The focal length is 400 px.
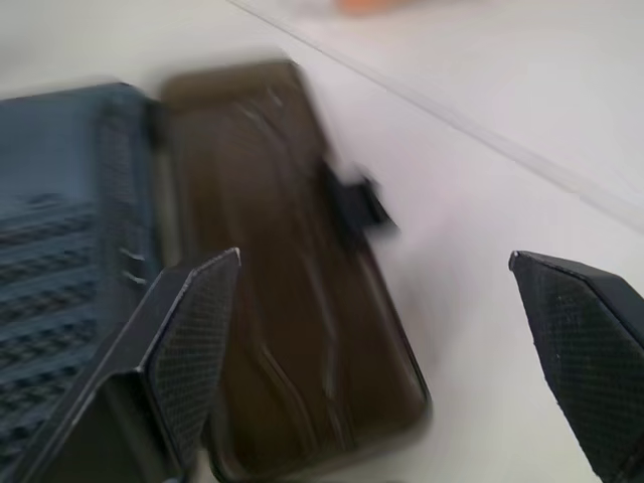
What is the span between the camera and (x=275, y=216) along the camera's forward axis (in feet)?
0.579

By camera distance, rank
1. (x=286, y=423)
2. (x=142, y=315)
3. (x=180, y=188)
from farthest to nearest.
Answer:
1. (x=180, y=188)
2. (x=286, y=423)
3. (x=142, y=315)

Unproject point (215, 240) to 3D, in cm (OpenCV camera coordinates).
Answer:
(-4.3, 0.0, 17.0)

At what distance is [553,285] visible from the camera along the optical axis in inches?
3.25

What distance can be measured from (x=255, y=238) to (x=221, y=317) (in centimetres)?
8.3

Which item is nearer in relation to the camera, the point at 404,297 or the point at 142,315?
the point at 142,315

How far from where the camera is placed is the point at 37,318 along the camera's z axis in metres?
0.148

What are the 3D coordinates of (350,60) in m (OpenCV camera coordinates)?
(0.020, -0.110, 0.240)

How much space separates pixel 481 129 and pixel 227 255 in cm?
17.9

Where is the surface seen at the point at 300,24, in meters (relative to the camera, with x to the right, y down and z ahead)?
(-0.011, -0.141, 0.255)

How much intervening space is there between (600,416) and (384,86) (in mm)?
203

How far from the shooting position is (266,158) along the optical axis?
0.194m

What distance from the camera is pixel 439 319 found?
0.517ft

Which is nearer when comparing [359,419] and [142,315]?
[142,315]

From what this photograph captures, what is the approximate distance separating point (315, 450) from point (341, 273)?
2.60 inches

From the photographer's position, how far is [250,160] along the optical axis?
0.193 m

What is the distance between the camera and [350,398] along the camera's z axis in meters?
0.142

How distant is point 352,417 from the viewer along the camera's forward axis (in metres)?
0.139

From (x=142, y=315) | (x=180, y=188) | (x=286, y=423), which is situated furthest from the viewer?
(x=180, y=188)

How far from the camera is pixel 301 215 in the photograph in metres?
0.176

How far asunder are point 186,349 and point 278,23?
24.6 cm

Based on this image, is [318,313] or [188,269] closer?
[188,269]
